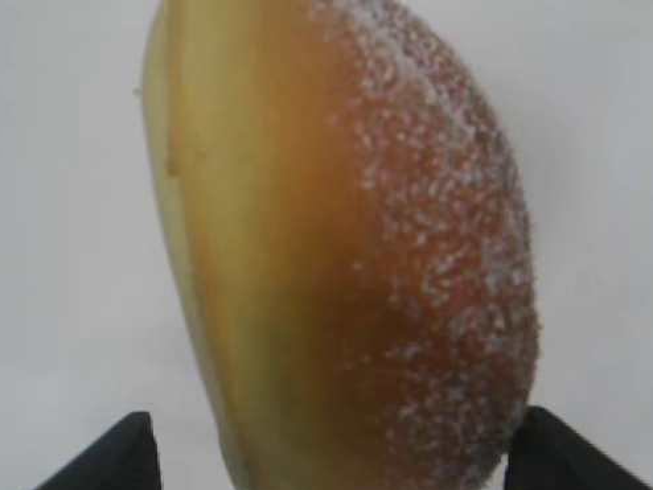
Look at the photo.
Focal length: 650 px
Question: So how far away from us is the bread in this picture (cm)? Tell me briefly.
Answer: Its depth is about 8.6 cm.

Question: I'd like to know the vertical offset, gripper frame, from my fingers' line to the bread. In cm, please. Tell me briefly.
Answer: Moving 4.8 cm up aligns it.

